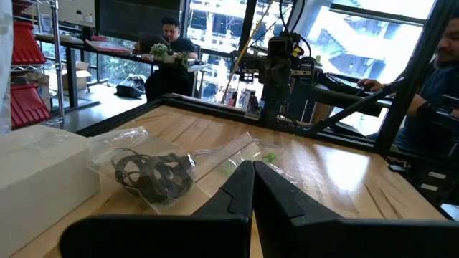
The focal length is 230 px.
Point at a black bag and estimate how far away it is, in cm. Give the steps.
Pixel: (131, 88)
Opposite edges: (129, 97), (131, 74)
Size in the image = sqrt((131 - 129)^2 + (97 - 74)^2) = 23 px
Real size ≈ 37.1 cm
Depth = focal length * real size / size in the image = 230 * 37.1 / 23 = 371.0 cm
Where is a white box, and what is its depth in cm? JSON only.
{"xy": [48, 182], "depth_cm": 25.2}
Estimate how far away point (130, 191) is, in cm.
32.8
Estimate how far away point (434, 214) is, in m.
0.46
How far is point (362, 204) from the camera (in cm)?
44.5
